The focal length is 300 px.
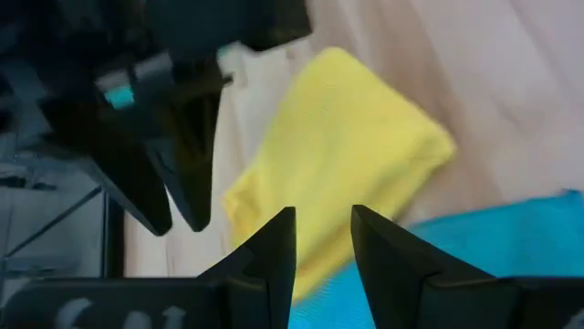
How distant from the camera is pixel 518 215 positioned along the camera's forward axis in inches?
5.74

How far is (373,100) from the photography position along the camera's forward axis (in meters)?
0.185

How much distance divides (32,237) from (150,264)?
4190mm

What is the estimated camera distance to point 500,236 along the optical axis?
0.148 m

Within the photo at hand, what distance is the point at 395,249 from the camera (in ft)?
0.229

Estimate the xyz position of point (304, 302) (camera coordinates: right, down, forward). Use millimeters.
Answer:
(7, 94, 204)

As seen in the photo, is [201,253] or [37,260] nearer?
[201,253]

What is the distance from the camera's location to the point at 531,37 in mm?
157

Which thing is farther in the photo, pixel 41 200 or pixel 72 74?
pixel 41 200

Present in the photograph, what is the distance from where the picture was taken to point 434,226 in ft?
0.550

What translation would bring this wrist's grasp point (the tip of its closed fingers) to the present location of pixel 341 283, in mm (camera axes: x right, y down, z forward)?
(21, 57, 83)

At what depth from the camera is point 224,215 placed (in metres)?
0.274

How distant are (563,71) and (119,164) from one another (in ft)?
0.733

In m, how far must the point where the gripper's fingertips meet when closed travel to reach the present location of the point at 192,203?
0.077

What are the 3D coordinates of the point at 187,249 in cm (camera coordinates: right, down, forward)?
(-10.8, 8.2, 29.7)

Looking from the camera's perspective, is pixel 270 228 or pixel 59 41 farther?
pixel 59 41

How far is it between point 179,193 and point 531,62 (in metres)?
0.197

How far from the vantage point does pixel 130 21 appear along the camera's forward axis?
0.365 feet

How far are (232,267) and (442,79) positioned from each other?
17.5 centimetres

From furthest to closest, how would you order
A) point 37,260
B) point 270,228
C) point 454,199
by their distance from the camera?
point 37,260
point 454,199
point 270,228

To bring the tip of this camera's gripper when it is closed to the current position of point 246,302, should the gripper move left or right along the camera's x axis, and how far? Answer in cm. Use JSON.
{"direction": "left", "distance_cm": 1.7}

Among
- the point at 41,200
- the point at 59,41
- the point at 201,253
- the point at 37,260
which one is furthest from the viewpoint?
the point at 41,200

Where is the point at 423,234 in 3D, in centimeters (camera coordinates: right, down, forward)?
(7.5, 3.9, 17.0)

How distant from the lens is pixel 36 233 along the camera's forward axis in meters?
3.253

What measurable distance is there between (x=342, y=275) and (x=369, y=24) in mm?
182

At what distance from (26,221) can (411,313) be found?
15.755 ft

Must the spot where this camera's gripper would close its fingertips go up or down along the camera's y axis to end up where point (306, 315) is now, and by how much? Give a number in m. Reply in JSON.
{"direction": "down", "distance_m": 0.083}
